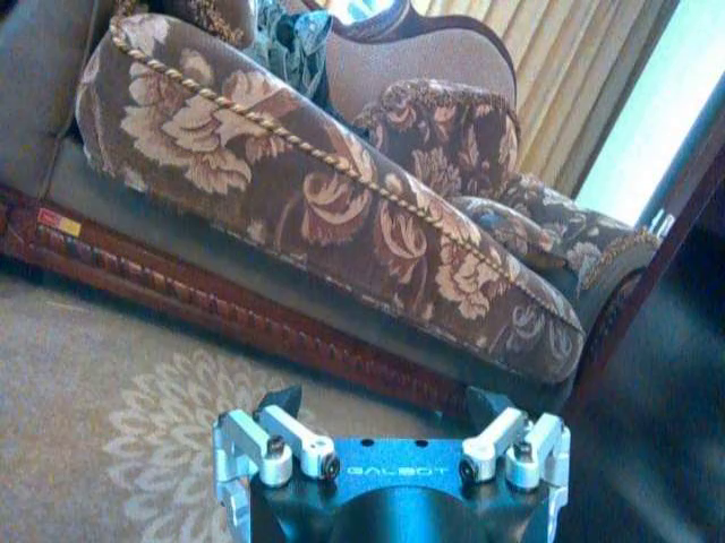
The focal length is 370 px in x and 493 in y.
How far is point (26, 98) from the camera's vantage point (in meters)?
0.549

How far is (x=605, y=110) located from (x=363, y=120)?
2.411 meters

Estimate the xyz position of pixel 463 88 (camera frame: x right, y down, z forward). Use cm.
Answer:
(39.9, -58.4, 153.1)

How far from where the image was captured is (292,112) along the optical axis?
25.77 inches

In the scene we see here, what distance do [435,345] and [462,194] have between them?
0.693 m

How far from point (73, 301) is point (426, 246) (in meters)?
0.706

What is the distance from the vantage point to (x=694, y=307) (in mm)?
579

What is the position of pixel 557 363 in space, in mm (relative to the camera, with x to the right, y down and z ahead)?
(562, 195, 1089)

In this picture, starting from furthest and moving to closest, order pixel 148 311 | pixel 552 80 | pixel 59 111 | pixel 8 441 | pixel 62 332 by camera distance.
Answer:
1. pixel 552 80
2. pixel 148 311
3. pixel 62 332
4. pixel 59 111
5. pixel 8 441

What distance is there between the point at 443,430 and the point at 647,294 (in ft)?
2.223

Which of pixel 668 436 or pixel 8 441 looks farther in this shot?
pixel 668 436

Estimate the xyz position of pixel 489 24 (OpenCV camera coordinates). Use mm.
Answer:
(782, -1212, 2358)

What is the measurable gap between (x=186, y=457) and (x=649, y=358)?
783 mm

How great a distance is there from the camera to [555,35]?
100.40 inches

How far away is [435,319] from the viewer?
842mm

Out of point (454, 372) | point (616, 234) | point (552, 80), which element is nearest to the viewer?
point (454, 372)

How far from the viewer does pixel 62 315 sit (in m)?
0.677

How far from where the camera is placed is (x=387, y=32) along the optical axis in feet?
5.247

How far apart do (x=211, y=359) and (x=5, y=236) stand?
0.370 m

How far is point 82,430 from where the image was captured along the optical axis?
21.69 inches

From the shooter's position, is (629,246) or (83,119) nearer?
(83,119)

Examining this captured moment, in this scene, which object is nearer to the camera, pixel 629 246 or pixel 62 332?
pixel 62 332

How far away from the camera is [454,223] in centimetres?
84.9
